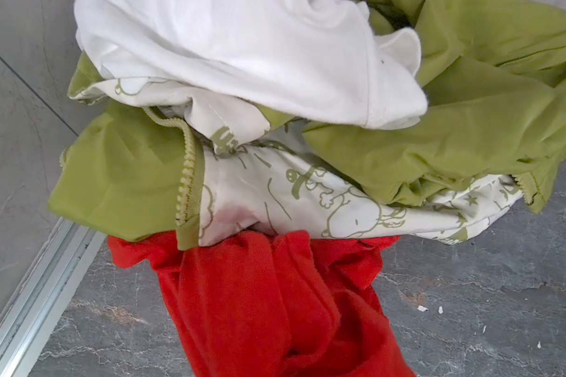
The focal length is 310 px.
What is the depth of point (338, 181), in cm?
15.8
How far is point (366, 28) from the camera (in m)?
0.148
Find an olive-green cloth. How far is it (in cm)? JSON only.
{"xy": [502, 112], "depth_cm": 15.9}
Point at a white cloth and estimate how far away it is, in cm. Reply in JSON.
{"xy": [220, 35], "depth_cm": 14.8}
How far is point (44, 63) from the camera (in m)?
0.255
